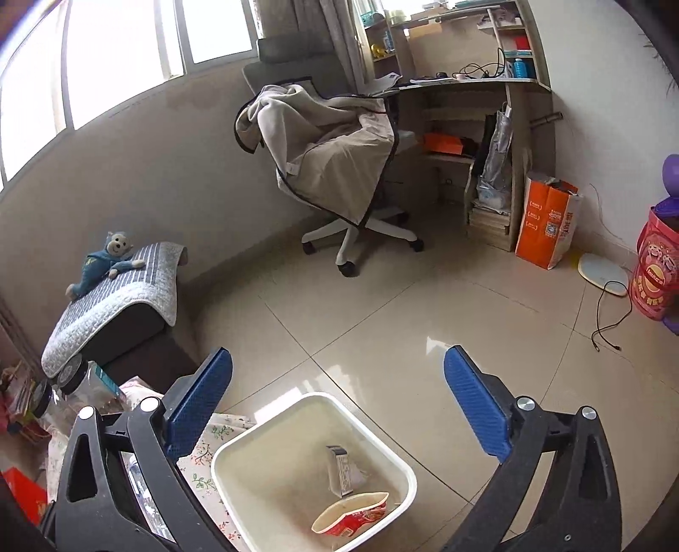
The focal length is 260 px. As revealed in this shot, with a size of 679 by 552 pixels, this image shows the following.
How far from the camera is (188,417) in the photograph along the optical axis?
0.222 ft

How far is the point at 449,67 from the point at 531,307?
1.260 m

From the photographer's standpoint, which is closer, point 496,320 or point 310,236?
point 496,320

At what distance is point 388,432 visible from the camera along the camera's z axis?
0.522 meters

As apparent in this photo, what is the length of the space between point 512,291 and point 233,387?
38.32 inches

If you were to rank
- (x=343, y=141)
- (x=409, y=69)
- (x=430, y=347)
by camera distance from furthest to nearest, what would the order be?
(x=409, y=69), (x=343, y=141), (x=430, y=347)

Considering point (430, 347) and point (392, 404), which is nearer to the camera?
point (392, 404)

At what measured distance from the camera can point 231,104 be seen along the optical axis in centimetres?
97.5

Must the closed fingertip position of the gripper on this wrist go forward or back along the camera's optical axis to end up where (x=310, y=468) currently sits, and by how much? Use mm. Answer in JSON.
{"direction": "forward", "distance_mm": 264}

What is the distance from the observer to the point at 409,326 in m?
0.777

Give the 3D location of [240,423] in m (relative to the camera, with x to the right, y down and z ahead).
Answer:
(-0.229, 0.336, 0.506)

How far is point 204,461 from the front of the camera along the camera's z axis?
0.283 meters

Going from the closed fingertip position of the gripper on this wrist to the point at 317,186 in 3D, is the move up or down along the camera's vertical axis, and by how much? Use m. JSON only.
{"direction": "up", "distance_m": 0.319}

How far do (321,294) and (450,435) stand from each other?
2.235ft

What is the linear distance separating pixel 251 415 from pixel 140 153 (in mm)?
1150

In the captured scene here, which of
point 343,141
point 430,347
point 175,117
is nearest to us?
point 430,347

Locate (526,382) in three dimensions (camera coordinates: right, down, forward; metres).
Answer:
(0.479, 0.269, 0.505)

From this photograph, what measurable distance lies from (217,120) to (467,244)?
1.291 meters

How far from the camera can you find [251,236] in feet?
4.267

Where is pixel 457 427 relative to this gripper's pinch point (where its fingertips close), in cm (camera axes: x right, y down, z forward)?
(26.7, 30.5, 35.4)

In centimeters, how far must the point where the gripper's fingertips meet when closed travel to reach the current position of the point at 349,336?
68.4

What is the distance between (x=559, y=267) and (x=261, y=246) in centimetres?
143.4

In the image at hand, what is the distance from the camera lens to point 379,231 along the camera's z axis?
113.7 cm

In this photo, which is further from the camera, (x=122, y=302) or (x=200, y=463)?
(x=122, y=302)

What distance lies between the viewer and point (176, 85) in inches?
30.72

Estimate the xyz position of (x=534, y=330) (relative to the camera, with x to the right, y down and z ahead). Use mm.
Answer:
(585, 158, 619)

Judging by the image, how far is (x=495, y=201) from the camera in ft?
3.012
